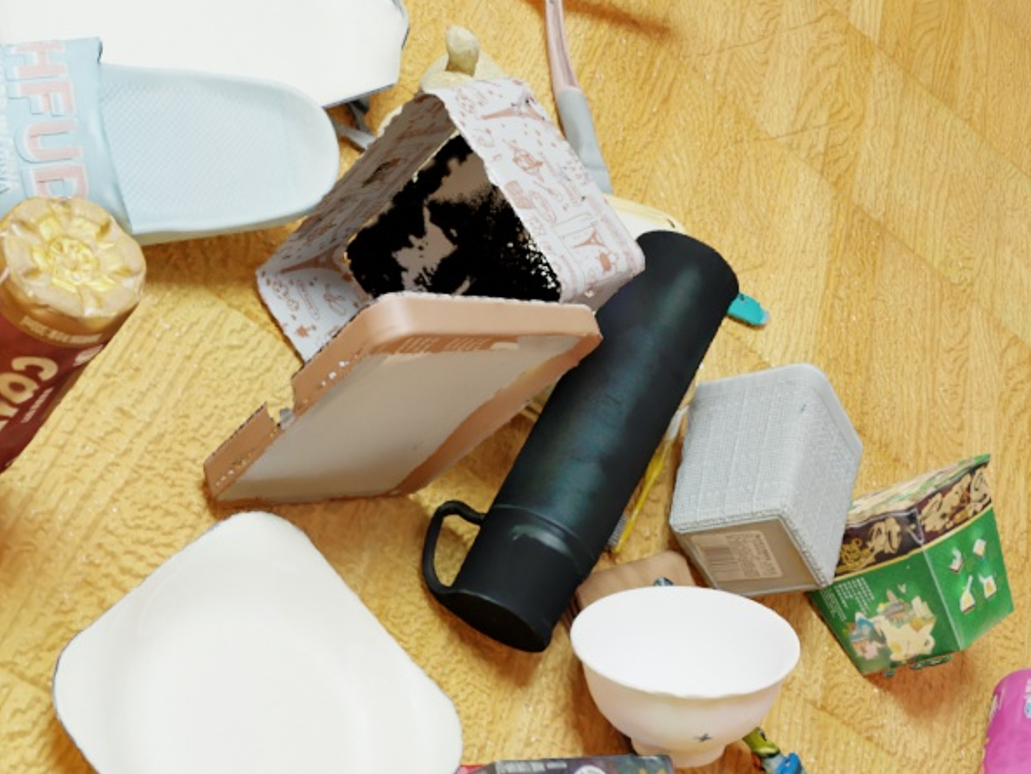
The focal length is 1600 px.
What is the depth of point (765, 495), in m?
0.923
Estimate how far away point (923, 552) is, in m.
0.974
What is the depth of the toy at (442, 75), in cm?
98.5
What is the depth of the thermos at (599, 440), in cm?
86.9
